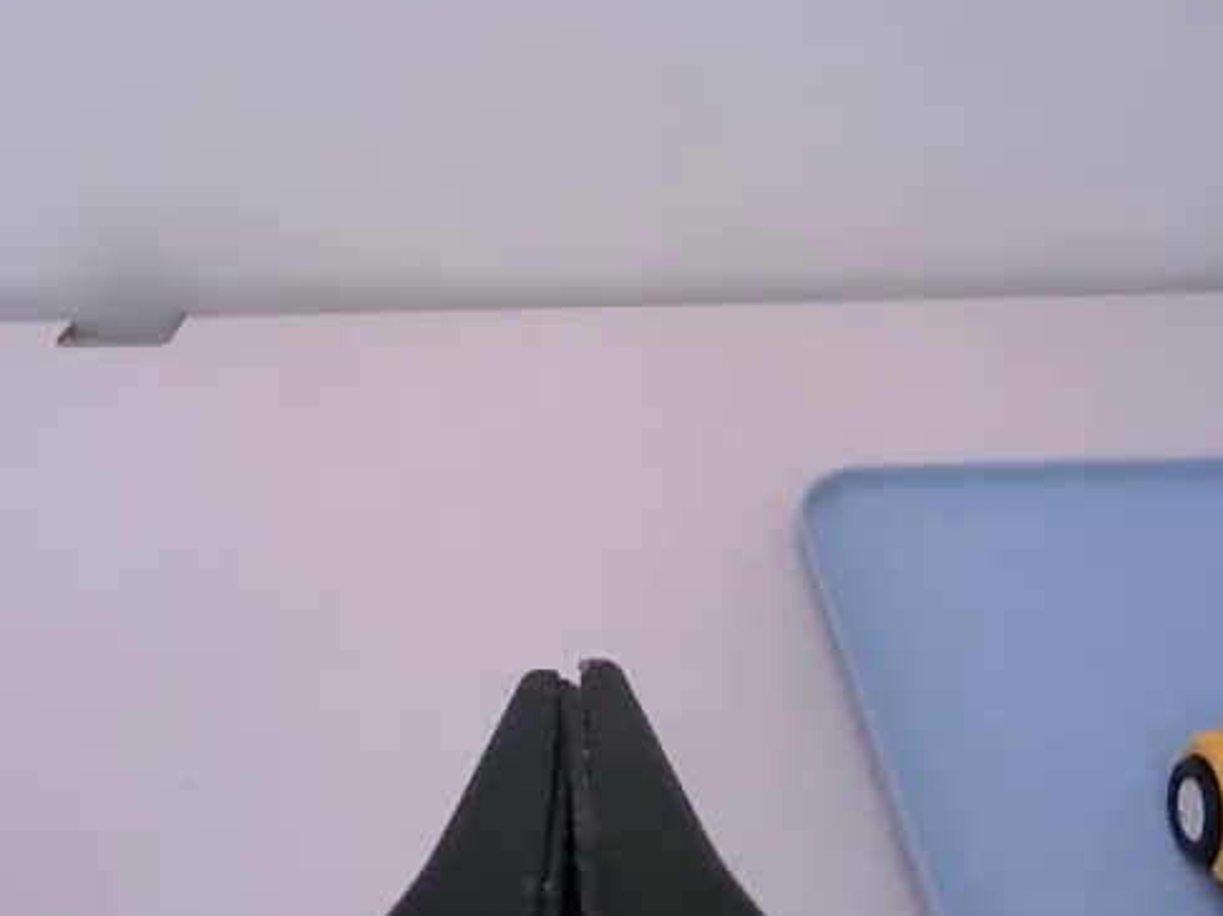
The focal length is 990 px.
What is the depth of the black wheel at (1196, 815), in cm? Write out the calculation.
Actual size ≈ 2.9 cm
Edges: (1196, 756), (1196, 861)
Size in pixels = 861 - 756 = 105 px
Depth = focal length · actual size / size in pixels = 990 · 2.9 / 105 = 27.3 cm
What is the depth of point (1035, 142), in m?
0.560
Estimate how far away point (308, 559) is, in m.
0.400
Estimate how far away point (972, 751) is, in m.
0.315
